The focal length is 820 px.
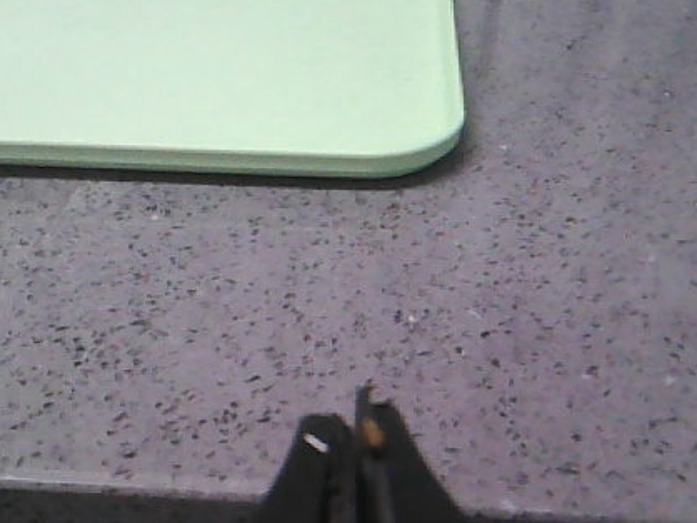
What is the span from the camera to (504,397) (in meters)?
0.198

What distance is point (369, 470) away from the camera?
0.095 meters

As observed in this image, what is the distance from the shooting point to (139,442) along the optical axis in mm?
186

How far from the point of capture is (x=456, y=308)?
0.740 feet

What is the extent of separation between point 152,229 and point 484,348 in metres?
0.112

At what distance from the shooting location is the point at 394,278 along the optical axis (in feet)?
0.777

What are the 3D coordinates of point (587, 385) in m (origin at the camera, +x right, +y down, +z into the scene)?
(0.058, 0.030, 0.202)

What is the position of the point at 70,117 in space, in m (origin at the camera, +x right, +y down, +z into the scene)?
(-0.107, -0.056, 0.316)

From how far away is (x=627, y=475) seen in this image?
17.9 centimetres

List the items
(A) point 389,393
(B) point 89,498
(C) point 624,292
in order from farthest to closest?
(C) point 624,292
(A) point 389,393
(B) point 89,498

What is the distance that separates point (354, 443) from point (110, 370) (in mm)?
120

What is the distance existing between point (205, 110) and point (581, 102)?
151 mm

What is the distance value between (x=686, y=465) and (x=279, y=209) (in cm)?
14.3

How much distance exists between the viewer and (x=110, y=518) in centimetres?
17.9

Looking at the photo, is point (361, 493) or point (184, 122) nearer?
point (361, 493)

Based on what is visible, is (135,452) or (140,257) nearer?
(135,452)

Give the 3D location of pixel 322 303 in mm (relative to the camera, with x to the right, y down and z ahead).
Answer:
(-7, 12, 227)

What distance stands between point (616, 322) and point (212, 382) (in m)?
0.107

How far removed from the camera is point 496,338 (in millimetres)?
215

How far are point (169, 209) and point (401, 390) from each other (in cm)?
10.9

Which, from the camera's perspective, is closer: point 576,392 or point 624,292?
point 576,392

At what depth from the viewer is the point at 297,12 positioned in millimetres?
416

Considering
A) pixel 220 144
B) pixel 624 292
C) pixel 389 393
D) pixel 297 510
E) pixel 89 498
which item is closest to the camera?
pixel 297 510
